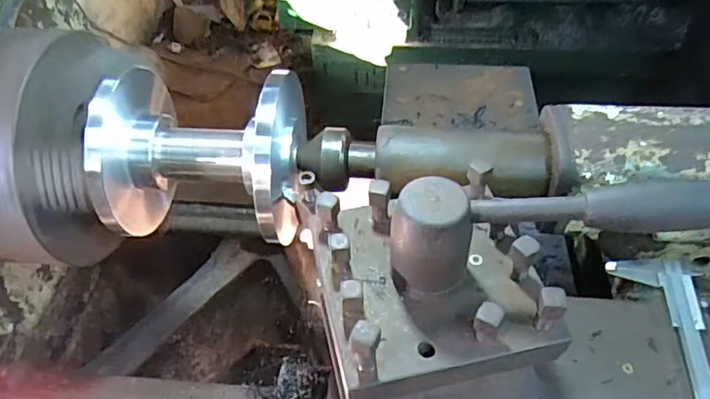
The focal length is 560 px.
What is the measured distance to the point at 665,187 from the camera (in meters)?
0.296

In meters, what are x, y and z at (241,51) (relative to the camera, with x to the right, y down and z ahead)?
(-0.568, -0.738, 2.781)

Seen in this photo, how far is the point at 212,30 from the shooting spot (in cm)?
273.9

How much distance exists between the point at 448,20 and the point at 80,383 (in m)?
1.632

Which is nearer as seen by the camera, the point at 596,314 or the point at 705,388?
the point at 705,388

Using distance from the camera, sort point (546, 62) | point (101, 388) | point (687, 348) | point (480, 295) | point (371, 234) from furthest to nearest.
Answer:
point (546, 62) > point (101, 388) > point (687, 348) > point (371, 234) > point (480, 295)

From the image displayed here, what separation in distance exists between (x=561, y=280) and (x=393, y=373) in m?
0.337

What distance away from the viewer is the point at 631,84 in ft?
6.325

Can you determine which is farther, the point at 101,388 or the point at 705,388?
the point at 101,388

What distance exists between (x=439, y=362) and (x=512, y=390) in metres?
0.097

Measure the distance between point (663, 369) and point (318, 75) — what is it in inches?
67.27

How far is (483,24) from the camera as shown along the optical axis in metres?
1.926

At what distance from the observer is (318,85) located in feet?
6.718

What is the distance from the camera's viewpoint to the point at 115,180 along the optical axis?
1.616ft

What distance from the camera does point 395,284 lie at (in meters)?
0.364

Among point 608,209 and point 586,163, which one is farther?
point 586,163

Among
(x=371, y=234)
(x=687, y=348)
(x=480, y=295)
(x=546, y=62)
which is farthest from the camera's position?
(x=546, y=62)

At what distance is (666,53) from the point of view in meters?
1.814

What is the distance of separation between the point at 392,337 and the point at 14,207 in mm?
331

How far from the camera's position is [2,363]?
629mm

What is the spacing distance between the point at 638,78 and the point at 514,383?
71.65 inches

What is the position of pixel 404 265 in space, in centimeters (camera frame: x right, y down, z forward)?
(3.0, 4.1, 34.3)

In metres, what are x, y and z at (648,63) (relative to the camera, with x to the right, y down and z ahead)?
(0.985, -0.456, 1.868)
